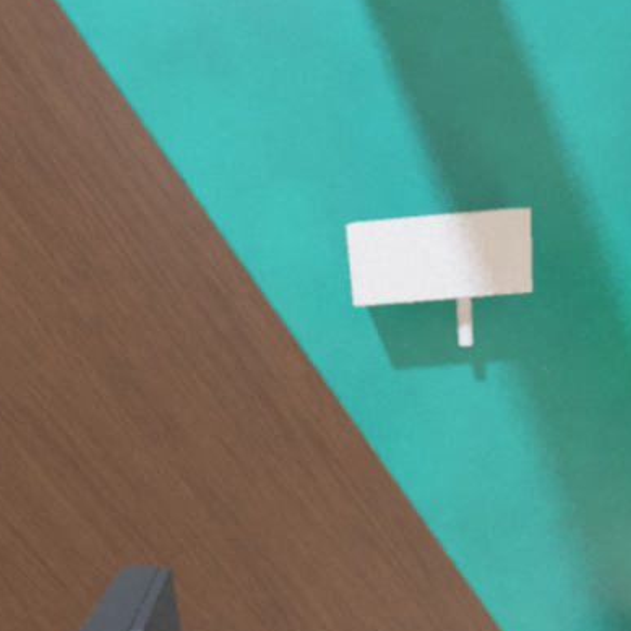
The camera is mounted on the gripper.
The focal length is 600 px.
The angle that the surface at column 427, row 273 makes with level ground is 0 deg.
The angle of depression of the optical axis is 78 deg.
